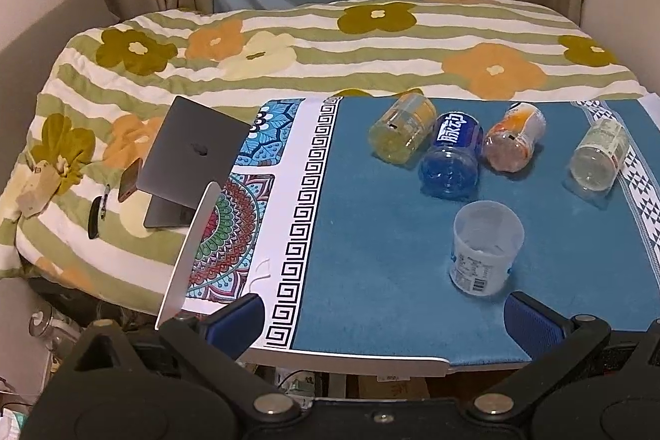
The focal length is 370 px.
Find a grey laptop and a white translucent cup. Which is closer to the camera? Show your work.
Grey laptop: at (197, 142), depth ≈ 72.7 cm
White translucent cup: at (487, 231), depth ≈ 33.7 cm
Comparison: 33.7 < 72.7
Closer to the camera: white translucent cup
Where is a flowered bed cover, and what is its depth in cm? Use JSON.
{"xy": [114, 81], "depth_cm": 91.1}
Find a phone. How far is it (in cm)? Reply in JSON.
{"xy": [128, 178], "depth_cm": 75.3}
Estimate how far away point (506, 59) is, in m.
0.978
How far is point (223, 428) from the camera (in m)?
0.050
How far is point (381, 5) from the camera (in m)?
1.211
